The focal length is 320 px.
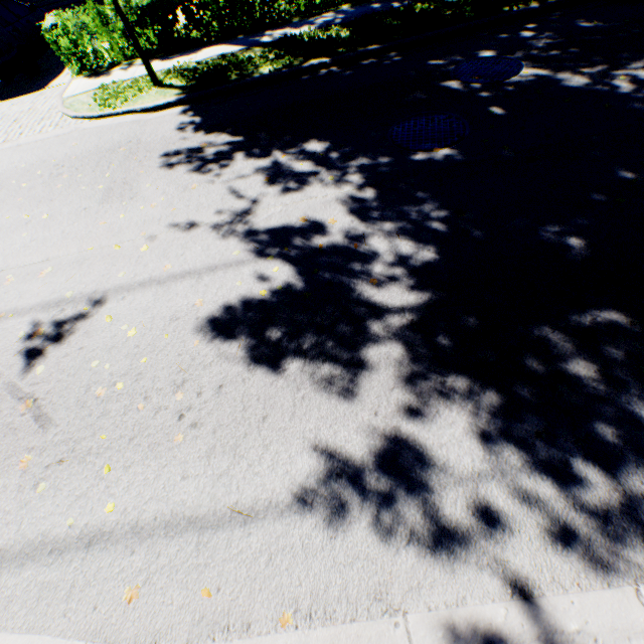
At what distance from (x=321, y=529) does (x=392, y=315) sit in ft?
6.28

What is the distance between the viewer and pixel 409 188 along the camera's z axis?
4.20 m

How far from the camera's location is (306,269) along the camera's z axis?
12.2 ft

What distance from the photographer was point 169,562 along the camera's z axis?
7.66 ft

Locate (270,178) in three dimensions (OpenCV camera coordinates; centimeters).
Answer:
(-78, -217, 487)

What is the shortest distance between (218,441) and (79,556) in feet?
4.15

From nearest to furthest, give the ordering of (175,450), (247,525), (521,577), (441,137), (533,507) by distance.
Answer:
(521,577) < (533,507) < (247,525) < (175,450) < (441,137)

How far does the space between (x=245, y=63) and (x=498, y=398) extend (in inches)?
345

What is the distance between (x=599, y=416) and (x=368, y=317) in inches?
76.3

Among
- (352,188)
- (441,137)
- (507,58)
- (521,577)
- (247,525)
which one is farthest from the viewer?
(507,58)

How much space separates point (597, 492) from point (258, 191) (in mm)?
4867

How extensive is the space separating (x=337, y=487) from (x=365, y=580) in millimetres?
569

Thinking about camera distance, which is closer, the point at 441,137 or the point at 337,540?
the point at 337,540

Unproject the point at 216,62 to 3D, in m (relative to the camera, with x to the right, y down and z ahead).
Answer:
(-2.47, -6.10, 7.58)

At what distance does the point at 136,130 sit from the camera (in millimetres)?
6691

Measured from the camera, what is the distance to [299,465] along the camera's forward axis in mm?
2555

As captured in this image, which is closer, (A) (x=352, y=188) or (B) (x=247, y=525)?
(B) (x=247, y=525)

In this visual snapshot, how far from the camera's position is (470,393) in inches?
104

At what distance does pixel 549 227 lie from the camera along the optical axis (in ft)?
11.3

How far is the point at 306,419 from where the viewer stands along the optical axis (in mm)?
2750

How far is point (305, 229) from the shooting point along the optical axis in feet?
13.4

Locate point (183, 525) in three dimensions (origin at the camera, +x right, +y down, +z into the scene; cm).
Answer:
(-105, 155, 245)

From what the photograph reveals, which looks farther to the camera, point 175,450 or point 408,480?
point 175,450
